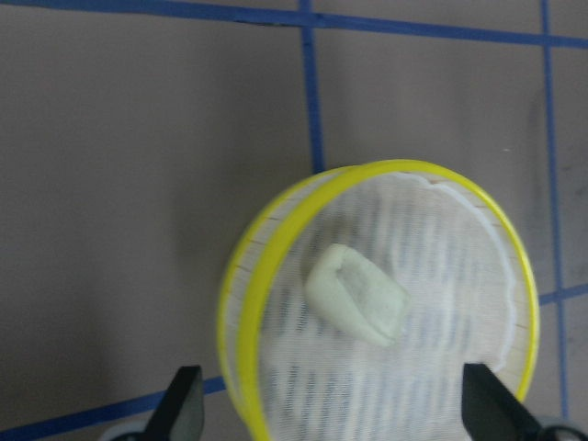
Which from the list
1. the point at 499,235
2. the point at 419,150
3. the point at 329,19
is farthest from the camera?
the point at 419,150

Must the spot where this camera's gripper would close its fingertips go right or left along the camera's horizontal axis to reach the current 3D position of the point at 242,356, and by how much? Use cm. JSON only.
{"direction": "left", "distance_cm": 4.1}

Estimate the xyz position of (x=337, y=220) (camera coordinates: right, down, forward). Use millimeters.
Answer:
(26, 1, 278)

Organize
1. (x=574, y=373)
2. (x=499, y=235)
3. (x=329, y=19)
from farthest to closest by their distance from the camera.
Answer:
(x=574, y=373) → (x=329, y=19) → (x=499, y=235)

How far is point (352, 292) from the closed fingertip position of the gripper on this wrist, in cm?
10.9

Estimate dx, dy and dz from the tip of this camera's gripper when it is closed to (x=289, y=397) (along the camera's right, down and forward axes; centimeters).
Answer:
(-1.7, 5.3, 10.6)

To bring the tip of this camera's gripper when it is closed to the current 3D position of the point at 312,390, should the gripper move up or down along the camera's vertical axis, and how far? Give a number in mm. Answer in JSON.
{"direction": "down", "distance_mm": 51}

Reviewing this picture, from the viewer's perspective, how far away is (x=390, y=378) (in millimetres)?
291

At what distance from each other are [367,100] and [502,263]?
149mm

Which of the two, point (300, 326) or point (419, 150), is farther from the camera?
point (419, 150)

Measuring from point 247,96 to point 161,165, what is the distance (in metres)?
0.073

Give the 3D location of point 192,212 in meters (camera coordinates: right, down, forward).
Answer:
(-0.067, -0.004, 0.270)

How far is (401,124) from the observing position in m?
0.329

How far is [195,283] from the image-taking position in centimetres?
27.3

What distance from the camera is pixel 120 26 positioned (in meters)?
0.250

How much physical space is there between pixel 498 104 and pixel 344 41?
155 mm

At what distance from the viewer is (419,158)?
1.107ft

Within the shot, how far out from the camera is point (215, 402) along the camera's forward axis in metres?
0.280

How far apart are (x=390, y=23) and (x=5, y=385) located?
0.346 meters

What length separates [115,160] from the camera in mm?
252

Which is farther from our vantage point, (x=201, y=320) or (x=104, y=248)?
(x=201, y=320)

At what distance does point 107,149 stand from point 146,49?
0.214 ft

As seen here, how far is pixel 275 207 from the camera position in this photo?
27.3cm

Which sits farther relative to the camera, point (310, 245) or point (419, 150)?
point (419, 150)

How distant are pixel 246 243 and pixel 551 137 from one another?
31.1 cm

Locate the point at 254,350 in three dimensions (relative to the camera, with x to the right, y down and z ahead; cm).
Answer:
(-2.2, 6.7, 21.8)

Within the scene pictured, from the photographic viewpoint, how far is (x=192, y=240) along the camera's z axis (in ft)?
0.889
